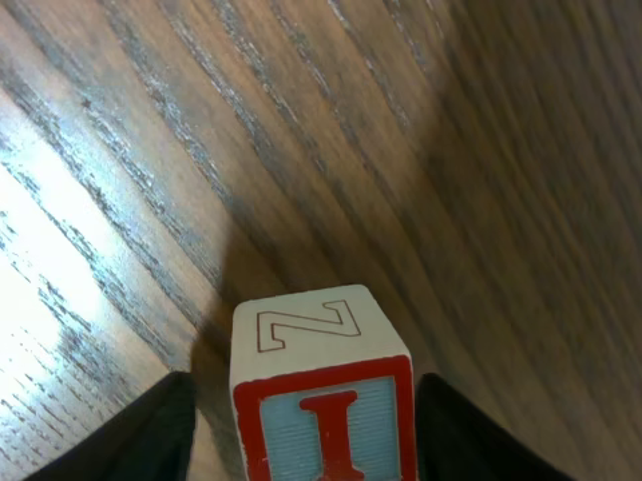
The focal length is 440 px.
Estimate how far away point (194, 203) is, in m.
0.091
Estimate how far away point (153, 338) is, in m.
0.098
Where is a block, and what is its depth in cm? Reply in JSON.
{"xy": [321, 366], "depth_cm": 7.1}
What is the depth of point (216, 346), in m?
0.100
